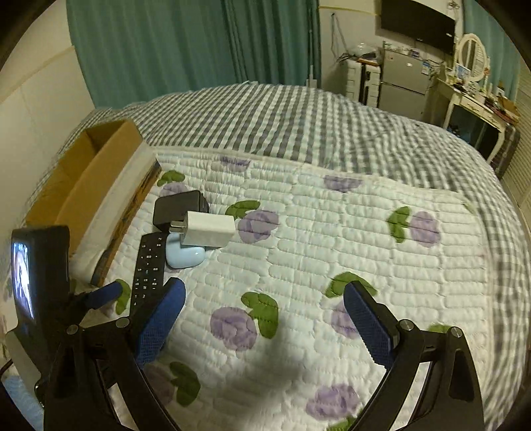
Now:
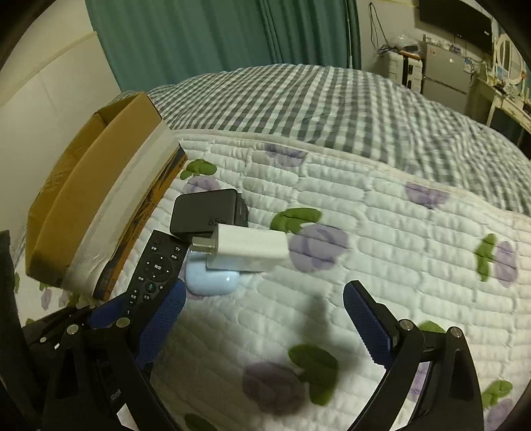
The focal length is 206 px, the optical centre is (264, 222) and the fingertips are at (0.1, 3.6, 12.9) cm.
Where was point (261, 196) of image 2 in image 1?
[217, 195]
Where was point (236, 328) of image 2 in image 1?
[204, 287]
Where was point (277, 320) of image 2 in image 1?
[232, 277]
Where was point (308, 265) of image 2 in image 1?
[251, 238]
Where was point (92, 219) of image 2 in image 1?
[93, 217]
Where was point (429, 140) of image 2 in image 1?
[357, 141]
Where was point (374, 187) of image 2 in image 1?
[299, 181]
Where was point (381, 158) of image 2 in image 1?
[306, 160]
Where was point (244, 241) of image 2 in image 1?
[206, 222]
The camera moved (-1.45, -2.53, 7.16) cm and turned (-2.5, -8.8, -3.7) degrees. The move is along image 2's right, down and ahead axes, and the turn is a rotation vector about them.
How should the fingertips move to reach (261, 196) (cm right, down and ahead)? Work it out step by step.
In image 1: (217, 195)
Lens distortion: too large to triangulate
Estimated depth ≈ 19.6 cm
Right of the camera = (x - centre x) · depth / focal length = (261 - 264) · 19.6 / 206 = -0.3 cm
Down from the camera = (y - centre y) · depth / focal length = (196 - 222) · 19.6 / 206 = -2.5 cm
From the fingertips = (right, down, depth) - fingertips = (-0.3, -2.5, 19.6) - (0.1, 3.6, 12.9) = (-0.4, -6.1, 6.7) cm
Would closing now pinch that exact spot? no
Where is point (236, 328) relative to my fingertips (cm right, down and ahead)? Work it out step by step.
In image 1: (204, 287)
Lens distortion: too large to triangulate
Estimated depth ≈ 14.1 cm
Right of the camera ≈ -2.2 cm
Down from the camera ≈ 8.1 cm
From the fingertips = (right, down, depth) - fingertips = (-2.2, 8.1, 14.1) - (0.1, 3.6, 12.9) = (-2.3, 4.5, 1.2) cm
Would closing now pinch that exact spot? no
